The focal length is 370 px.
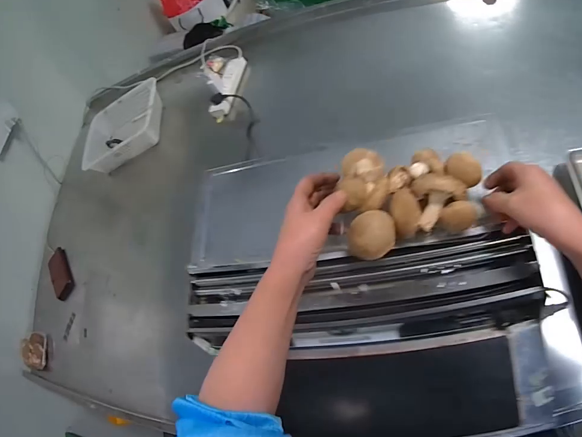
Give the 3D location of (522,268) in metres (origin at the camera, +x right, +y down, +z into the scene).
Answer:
(0.260, 0.063, 0.360)

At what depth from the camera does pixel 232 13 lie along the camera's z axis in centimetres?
169.7

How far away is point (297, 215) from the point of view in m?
0.388

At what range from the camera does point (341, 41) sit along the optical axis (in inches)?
35.92

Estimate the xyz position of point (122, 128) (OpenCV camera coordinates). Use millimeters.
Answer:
(-580, -272, 1112)

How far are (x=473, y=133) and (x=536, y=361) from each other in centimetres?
32.5

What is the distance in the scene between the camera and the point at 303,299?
451 millimetres

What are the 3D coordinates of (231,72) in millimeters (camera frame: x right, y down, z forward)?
(-185, -397, 973)

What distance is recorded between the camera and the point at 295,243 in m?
0.368

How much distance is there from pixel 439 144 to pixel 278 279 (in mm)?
293

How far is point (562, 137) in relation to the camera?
21.54 inches

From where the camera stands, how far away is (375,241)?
1.274ft

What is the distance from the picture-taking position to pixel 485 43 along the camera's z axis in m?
0.745

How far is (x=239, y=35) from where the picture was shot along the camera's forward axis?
1063 millimetres
